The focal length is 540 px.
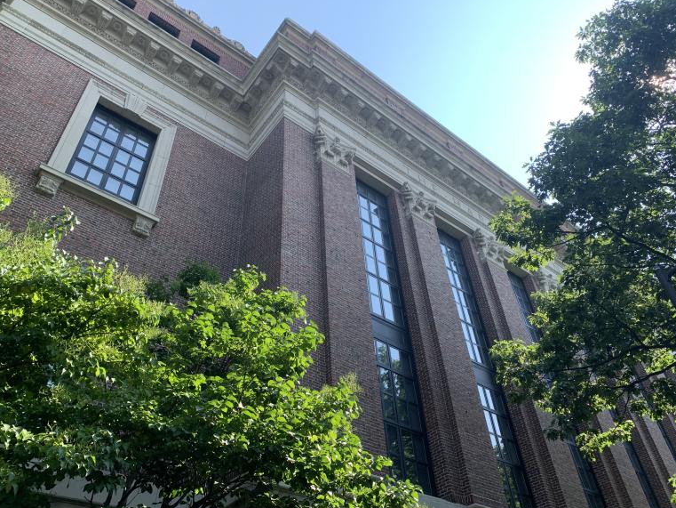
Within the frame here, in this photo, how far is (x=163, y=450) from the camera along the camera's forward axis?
6350mm

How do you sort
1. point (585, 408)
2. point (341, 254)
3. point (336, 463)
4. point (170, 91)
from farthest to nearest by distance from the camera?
1. point (170, 91)
2. point (341, 254)
3. point (585, 408)
4. point (336, 463)

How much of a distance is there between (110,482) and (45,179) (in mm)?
10049

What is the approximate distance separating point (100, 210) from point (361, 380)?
8210mm

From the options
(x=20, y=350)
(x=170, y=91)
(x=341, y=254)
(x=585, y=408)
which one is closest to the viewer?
(x=20, y=350)

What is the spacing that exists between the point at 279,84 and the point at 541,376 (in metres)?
13.8

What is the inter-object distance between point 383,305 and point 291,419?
35.1 ft

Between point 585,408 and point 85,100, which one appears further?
point 85,100

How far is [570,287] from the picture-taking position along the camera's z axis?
14.3m

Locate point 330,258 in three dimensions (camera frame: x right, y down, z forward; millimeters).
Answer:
(-207, 130, 15696)

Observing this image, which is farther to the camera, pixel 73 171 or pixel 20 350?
pixel 73 171

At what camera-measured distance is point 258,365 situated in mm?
7599

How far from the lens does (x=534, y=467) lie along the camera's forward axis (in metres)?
16.7

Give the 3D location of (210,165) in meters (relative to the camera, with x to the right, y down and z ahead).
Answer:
(-4.44, -3.07, 18.81)

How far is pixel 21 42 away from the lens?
1648 cm

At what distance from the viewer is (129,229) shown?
47.7 ft

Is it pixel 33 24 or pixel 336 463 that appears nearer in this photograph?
pixel 336 463

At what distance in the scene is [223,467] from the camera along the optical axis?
6622 mm

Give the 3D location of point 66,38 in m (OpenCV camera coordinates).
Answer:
(-8.92, -7.05, 17.72)

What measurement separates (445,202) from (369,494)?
708 inches

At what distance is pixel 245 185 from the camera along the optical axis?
19.4 m

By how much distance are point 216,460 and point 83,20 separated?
17.6 metres

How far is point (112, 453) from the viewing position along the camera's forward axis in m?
5.54
